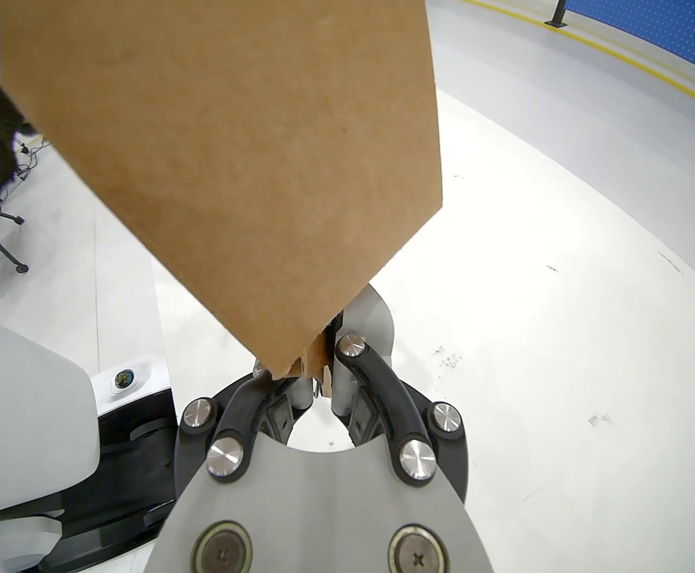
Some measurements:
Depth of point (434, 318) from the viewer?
It's roughly 283 millimeters from the lens.
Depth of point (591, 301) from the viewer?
It's roughly 258 millimeters from the lens.
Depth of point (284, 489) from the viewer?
It's roughly 56 millimeters from the lens.
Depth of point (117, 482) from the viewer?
It's roughly 528 millimeters from the lens.
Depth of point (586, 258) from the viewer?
It's roughly 280 millimeters from the lens.
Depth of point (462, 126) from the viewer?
It's roughly 418 millimeters from the lens.
